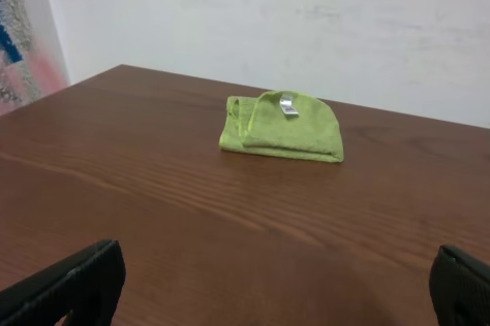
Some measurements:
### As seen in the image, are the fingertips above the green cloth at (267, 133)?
no

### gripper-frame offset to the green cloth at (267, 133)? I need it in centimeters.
left 1, down 12 and forward 33

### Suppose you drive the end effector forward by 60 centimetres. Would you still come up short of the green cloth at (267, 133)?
no

